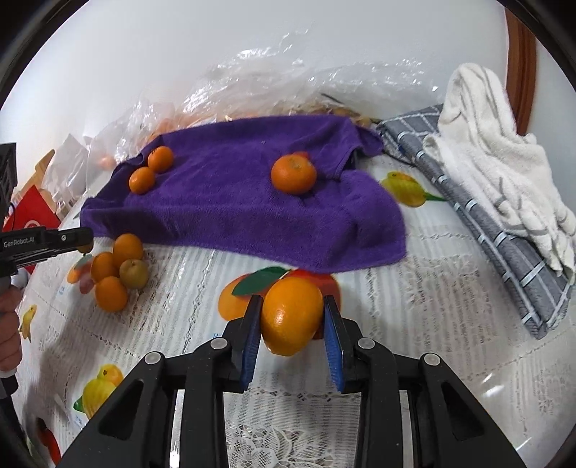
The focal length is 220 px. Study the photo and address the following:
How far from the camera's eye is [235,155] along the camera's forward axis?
0.27 m

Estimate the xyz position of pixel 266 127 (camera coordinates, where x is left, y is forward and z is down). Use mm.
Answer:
(37, 284, -169)

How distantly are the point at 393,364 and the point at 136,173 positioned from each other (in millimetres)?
325

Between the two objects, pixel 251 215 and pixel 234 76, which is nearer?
pixel 251 215

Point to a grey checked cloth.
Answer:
[486,216]

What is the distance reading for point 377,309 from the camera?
0.13 metres

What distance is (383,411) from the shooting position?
0.142ft

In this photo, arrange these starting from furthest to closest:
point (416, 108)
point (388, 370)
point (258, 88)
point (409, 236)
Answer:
point (258, 88)
point (416, 108)
point (409, 236)
point (388, 370)

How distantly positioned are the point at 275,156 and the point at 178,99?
0.33 m

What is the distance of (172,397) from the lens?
57 mm

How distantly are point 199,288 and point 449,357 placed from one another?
182mm

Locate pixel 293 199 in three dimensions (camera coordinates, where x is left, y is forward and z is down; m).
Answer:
(-0.001, 0.193, -0.040)

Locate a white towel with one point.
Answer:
(497,151)

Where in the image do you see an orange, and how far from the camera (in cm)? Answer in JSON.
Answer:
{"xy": [291, 315], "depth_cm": 9.7}

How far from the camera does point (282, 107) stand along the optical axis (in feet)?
0.94

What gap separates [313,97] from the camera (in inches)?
10.83

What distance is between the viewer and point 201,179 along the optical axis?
9.56 inches

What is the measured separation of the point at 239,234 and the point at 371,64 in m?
0.28

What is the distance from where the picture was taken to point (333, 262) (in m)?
0.15

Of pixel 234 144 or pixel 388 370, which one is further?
pixel 234 144
